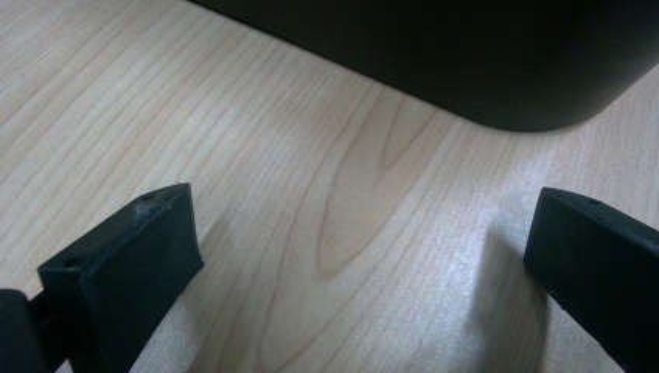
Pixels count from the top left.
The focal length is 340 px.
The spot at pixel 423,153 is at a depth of eleven centimetres.
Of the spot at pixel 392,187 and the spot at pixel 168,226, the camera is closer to the spot at pixel 168,226.
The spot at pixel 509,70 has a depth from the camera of nine centimetres.
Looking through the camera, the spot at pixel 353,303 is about nine centimetres away.
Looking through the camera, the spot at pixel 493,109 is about ten centimetres away.
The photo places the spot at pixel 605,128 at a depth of eleven centimetres.
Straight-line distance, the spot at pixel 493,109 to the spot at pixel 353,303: seven centimetres.
